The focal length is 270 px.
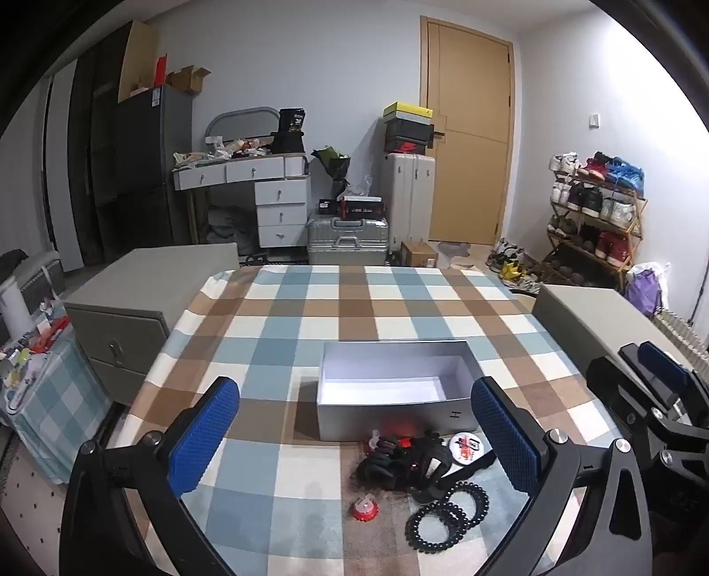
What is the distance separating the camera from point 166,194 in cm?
146.4

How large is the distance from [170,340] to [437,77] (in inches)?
96.56

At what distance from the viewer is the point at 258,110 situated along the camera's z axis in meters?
1.593

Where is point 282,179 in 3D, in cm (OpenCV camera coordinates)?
(-46.0, -78.0, 156.3)

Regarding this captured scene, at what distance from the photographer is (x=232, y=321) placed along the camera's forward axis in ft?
1.473

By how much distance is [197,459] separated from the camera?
0.064 meters

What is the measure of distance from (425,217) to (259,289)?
1.445 metres

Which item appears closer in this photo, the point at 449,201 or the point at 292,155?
the point at 292,155

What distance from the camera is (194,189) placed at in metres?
1.690

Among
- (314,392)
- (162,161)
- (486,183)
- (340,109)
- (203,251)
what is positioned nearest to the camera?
(314,392)

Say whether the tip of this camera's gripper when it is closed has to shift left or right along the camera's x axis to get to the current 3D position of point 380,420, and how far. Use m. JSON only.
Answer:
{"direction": "right", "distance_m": 0.025}

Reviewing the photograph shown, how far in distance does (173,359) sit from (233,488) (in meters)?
0.240

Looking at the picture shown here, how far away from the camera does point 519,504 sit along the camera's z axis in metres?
0.181

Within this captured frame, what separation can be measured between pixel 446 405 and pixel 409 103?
225.2cm

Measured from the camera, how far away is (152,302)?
40.6 cm

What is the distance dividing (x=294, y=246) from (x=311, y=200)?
46.9cm

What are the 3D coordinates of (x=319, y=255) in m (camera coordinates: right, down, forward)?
(-0.209, -0.276, 1.566)

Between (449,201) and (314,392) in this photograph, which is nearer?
(314,392)

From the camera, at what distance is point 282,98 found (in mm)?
1618

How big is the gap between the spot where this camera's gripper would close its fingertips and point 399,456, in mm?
137

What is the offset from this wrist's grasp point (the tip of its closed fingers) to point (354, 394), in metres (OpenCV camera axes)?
(0.000, 0.078, 0.194)

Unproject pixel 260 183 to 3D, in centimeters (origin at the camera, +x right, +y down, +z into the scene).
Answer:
(-60.2, -76.3, 155.0)

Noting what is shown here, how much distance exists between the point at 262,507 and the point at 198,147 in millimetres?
2451

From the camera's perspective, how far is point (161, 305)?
400mm

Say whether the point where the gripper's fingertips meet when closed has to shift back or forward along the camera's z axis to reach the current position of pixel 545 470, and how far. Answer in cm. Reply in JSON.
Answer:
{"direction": "back", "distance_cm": 7.7}

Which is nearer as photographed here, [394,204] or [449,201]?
[394,204]

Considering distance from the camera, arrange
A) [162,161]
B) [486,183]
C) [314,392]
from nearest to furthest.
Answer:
1. [314,392]
2. [162,161]
3. [486,183]
